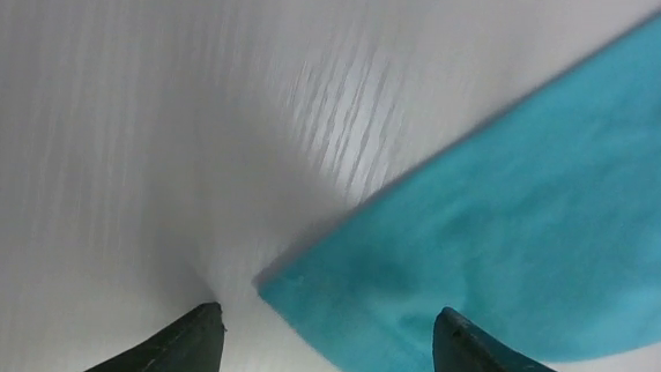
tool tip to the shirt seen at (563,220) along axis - 1.5 inches
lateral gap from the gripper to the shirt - right: 3.2 inches
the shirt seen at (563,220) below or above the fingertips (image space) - above
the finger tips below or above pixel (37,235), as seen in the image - below
